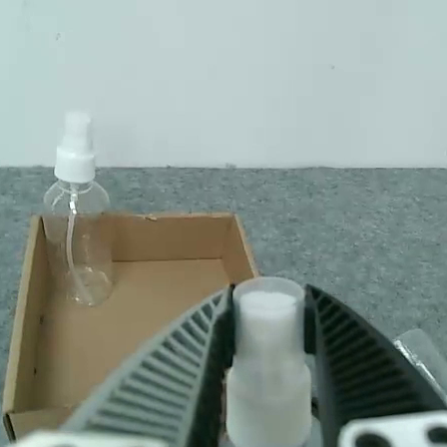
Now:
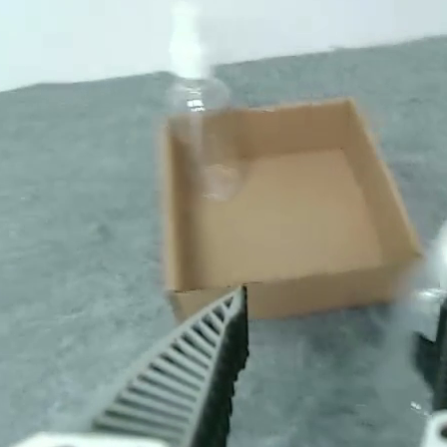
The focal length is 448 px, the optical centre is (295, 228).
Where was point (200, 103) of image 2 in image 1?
[73, 205]
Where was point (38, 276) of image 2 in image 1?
out of view
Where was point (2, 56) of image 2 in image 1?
out of view
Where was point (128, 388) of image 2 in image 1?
on the gripper
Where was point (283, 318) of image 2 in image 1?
hidden
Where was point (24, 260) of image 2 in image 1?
out of view
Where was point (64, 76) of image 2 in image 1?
out of view
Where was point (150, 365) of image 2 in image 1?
on the gripper
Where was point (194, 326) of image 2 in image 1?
on the gripper
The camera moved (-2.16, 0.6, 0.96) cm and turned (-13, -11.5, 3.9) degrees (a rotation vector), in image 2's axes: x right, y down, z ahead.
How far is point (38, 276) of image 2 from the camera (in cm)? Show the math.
Match in image 1: out of view, so can't triangulate
Depth by eye ~ 29.2 cm
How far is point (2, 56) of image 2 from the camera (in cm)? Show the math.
Match in image 1: out of view, so can't triangulate
Depth by eye ~ 46.7 cm
